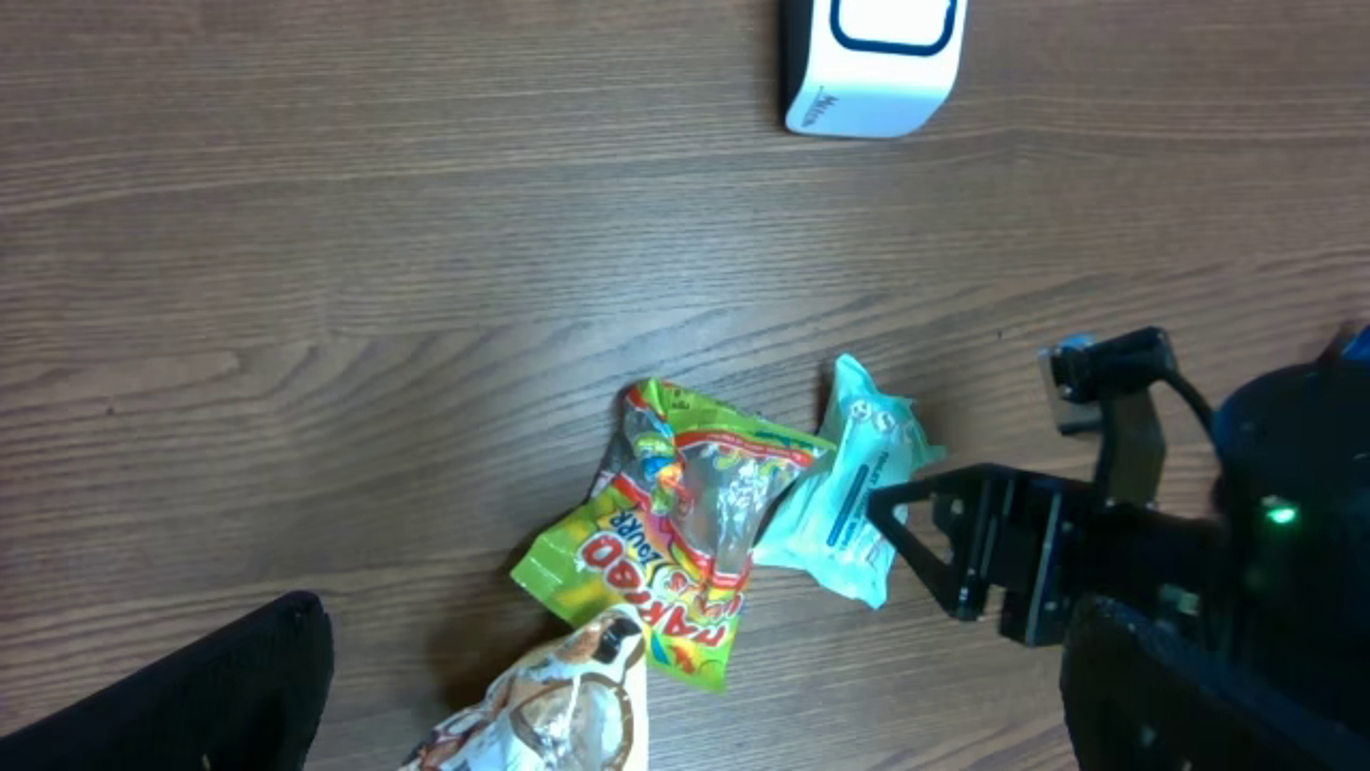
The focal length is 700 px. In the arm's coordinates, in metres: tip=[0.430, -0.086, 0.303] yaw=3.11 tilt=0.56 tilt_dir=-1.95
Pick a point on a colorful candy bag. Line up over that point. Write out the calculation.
Colorful candy bag: at (649, 547)
Going straight down, the gripper lands at: (571, 480)
Offset right in the image ≈ 0.040 m
Offset up in the image ≈ -0.033 m
Image right, in the arm's axes = (cos(yaw), sin(yaw)) = (cos(3.11), sin(3.11)) = (-1.000, 0.032)
Image up, in the arm's axes = (-sin(yaw), cos(yaw)) = (-0.032, -1.000)
Move = offset right * image right + offset up * image up = 0.040 * (-1.000, 0.032) + (-0.033) * (-0.032, -1.000) = (-0.039, 0.034) m
New position = tip + move = (0.430, -0.086) + (-0.039, 0.034) = (0.391, -0.052) m
Distance to move = sqrt((-0.039)^2 + 0.034^2) = 0.052 m
Lined up before moving (within 0.02 m)? 0.052 >= 0.02, so no
